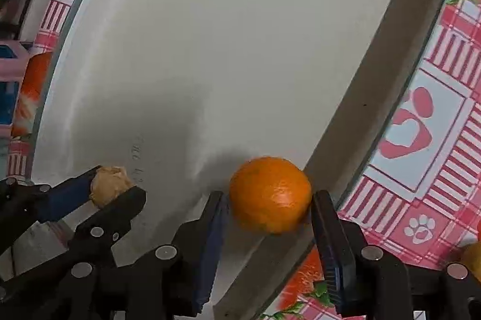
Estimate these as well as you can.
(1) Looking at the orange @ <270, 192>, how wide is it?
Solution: To grasp the orange @ <270, 192>, the gripper must open about 0.033m.
